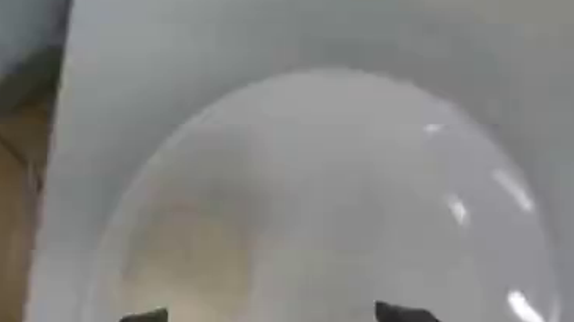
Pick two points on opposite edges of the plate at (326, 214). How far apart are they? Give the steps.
Actual span ≈ 27.7 cm
Edge pixels: (112, 220), (537, 209)
Span in pixels = sqrt((537 - 112)^2 + (220 - 209)^2) = 425 px
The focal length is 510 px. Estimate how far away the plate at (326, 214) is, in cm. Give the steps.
Distance = focal length * actual span / span in pixels = 510 * 27.7 / 425 = 33.2 cm
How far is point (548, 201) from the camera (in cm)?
37.1
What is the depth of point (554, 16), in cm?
37.0
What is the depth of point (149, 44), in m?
0.329
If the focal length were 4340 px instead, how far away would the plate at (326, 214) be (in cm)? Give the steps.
Distance = focal length * actual span / span in pixels = 4340 * 27.7 / 425 = 282.9 cm
